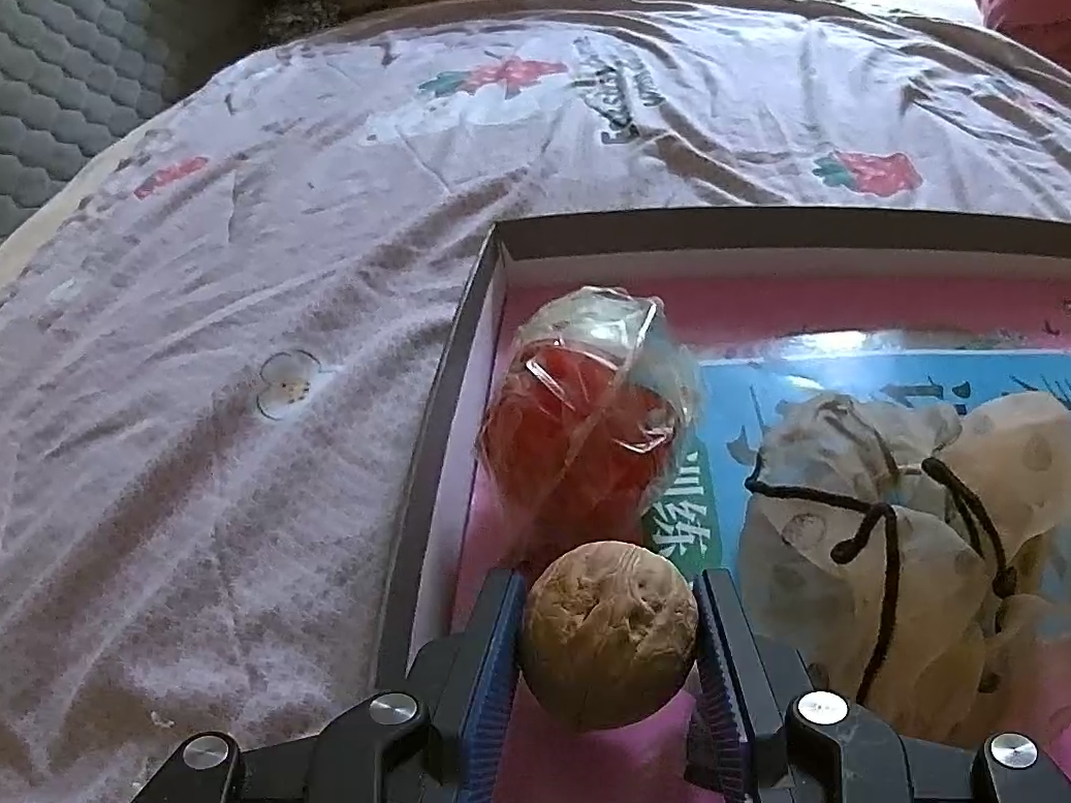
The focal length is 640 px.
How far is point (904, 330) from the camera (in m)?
0.22
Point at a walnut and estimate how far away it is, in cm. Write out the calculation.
Location: (610, 620)
Endpoints: (521, 622), (692, 652)
Apparent span = √((692 - 521)² + (652 - 622)²) = 174 px
Real span ≈ 3.0 cm
Depth = focal length · real span / apparent span = 640 · 3.0 / 174 = 11.0 cm
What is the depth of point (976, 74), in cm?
44.6
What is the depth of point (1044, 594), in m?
0.10
